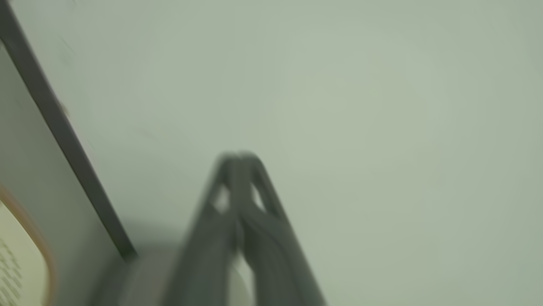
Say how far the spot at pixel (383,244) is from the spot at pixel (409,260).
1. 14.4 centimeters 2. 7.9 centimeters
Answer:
2. 7.9 centimeters
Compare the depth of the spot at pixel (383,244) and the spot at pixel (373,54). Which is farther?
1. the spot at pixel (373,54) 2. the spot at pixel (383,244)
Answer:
2. the spot at pixel (383,244)
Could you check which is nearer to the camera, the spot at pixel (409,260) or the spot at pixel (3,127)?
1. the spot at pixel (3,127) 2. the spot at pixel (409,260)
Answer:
1. the spot at pixel (3,127)
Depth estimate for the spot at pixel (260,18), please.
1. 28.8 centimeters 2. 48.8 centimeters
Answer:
2. 48.8 centimeters
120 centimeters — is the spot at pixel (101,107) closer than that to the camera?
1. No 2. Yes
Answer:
2. Yes
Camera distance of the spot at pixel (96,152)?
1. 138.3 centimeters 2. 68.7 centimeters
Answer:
2. 68.7 centimeters
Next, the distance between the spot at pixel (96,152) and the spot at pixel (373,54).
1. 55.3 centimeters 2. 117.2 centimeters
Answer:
1. 55.3 centimeters
